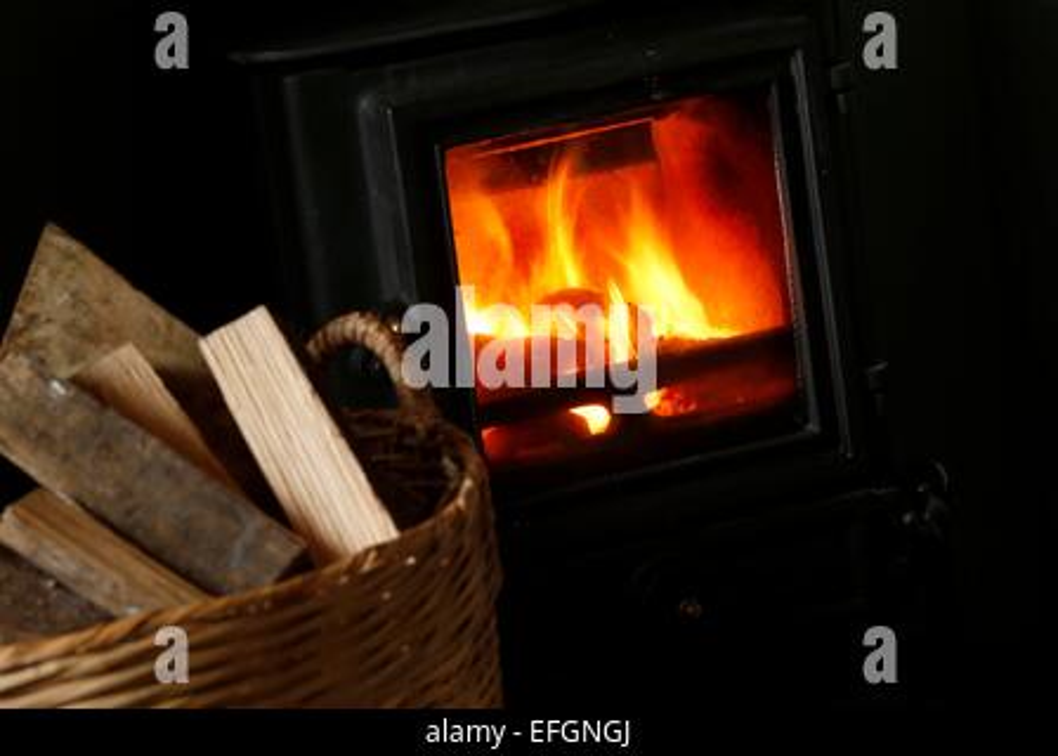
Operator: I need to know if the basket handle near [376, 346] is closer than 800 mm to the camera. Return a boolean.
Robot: false
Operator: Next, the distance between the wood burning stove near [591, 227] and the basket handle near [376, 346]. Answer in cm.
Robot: approx 27.2 cm
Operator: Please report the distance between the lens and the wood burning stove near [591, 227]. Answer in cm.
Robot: Close to 205.2 cm.
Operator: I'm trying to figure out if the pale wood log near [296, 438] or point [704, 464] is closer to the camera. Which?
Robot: The closer one is the pale wood log near [296, 438].
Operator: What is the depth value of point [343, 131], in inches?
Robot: Close to 77.9 in.
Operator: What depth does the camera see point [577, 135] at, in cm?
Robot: It's roughly 203.9 cm from the lens.
